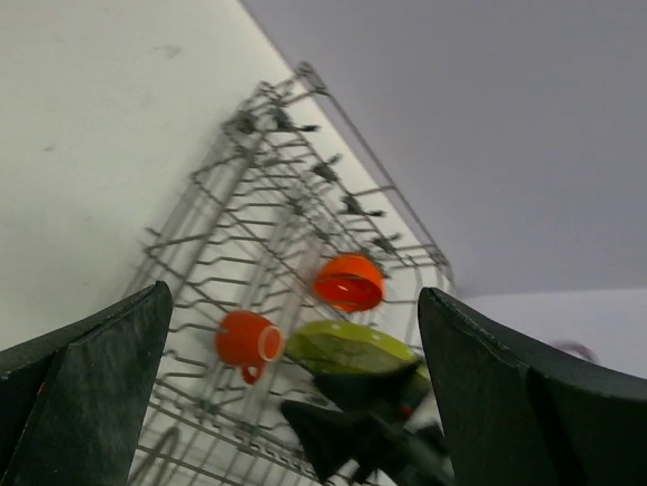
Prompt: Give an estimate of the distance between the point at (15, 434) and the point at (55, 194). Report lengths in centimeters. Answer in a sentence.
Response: Taking depth into account, the point at (15, 434) and the point at (55, 194) are 43.2 cm apart.

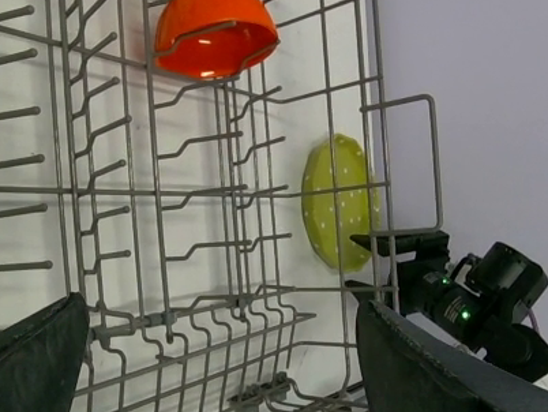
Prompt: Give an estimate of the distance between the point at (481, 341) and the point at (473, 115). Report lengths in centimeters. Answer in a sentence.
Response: Taking depth into account, the point at (481, 341) and the point at (473, 115) are 40.1 cm apart.

